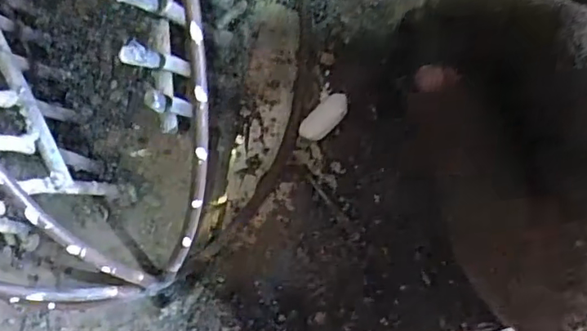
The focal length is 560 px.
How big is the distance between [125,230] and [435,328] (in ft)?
0.467

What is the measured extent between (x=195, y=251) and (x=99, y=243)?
45mm

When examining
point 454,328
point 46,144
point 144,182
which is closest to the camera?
point 46,144

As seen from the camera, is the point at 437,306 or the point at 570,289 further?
the point at 437,306

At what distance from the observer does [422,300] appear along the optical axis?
0.233m

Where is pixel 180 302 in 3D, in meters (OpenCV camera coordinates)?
(-0.050, 0.061, 0.249)

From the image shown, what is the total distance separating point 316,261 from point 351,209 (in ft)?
0.088

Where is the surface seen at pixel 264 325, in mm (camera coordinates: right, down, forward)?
(-13, 69, 243)

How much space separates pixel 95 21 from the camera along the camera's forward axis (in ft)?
0.862

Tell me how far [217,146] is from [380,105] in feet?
0.243

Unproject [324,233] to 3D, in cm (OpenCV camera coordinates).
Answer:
(1.3, 2.9, 24.0)

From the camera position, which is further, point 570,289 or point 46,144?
point 46,144

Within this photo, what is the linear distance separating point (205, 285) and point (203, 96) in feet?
0.324

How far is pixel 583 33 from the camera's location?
0.517ft

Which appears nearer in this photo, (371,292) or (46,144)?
(46,144)

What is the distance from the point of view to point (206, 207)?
25.1 centimetres

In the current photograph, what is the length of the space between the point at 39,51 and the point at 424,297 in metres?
0.204

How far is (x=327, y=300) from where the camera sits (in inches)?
9.34

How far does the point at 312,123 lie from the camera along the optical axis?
238 millimetres

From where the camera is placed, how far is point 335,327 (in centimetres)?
23.6

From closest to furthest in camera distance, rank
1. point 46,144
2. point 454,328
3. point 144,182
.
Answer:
point 46,144 < point 454,328 < point 144,182

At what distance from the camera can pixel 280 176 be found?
24.8cm

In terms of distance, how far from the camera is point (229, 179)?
0.251 meters
